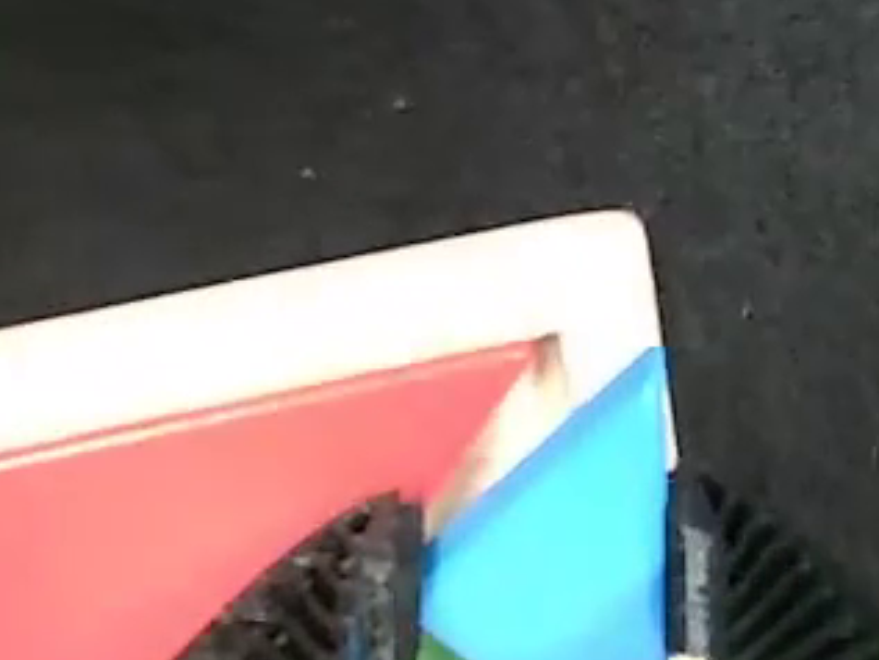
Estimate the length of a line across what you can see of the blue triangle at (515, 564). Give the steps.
Actual span: about 2.5 cm
Endpoints: (426, 563), (670, 568)
Apparent span = sqrt((670 - 426)^2 + (568 - 563)^2) = 244 px
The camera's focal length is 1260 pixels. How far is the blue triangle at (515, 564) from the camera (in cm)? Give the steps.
Distance from the camera = focal length * actual span / apparent span = 1260 * 2.5 / 244 = 12.9 cm
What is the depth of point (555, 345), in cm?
14.0
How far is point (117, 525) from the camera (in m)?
0.133
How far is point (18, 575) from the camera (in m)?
0.133
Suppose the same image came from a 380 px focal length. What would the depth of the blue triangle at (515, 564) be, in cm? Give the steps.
Distance from the camera = focal length * actual span / apparent span = 380 * 2.5 / 244 = 3.9 cm
